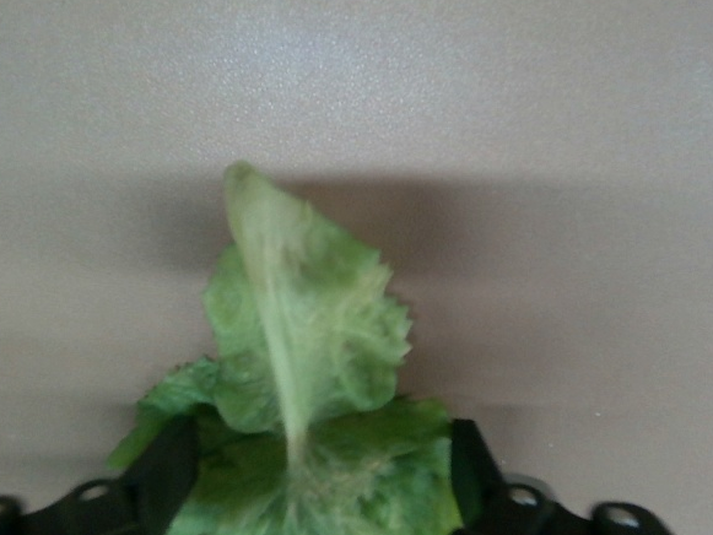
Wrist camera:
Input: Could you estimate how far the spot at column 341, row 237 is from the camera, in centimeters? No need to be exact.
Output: 12
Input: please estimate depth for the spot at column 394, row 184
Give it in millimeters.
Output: 139
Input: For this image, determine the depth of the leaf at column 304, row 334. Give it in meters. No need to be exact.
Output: 0.12
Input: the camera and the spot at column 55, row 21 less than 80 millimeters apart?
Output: no
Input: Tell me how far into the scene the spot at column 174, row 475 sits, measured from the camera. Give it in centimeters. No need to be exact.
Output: 14
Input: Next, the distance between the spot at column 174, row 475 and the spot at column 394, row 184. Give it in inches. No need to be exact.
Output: 4
